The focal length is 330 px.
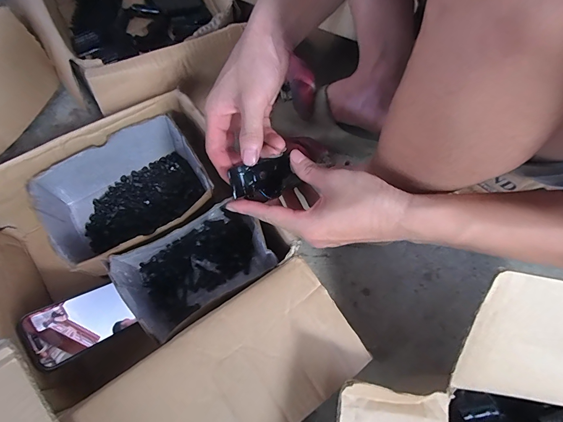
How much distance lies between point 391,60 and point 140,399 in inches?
20.72

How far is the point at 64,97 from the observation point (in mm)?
579

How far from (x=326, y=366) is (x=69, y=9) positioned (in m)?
0.829

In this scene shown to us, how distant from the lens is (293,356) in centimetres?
34.1

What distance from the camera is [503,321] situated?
324mm

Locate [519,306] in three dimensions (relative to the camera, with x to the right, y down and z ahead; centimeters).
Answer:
(22.1, 8.9, 32.1)

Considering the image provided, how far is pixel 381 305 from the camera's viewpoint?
0.508 m

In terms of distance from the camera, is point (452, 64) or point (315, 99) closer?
point (452, 64)

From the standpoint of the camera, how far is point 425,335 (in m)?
0.496

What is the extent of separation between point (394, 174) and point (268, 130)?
0.443ft

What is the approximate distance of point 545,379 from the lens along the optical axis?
348 mm

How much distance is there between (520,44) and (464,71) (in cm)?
2.8

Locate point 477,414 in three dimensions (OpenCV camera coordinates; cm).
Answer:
(20.1, 21.0, 35.2)

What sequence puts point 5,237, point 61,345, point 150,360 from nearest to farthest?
point 150,360, point 61,345, point 5,237

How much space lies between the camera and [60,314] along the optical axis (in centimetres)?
37.1

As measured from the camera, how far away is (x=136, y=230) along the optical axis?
1.534 ft

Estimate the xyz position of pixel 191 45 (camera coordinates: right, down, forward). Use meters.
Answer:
(-0.138, -0.251, 0.485)

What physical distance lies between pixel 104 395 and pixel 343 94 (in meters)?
0.488

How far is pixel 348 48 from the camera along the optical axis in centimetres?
68.7

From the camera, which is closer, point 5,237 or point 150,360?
point 150,360

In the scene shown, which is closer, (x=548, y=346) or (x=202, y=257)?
(x=548, y=346)

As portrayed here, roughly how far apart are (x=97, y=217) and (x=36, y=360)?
21.5 cm

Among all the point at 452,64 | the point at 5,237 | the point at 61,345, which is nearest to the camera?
the point at 452,64
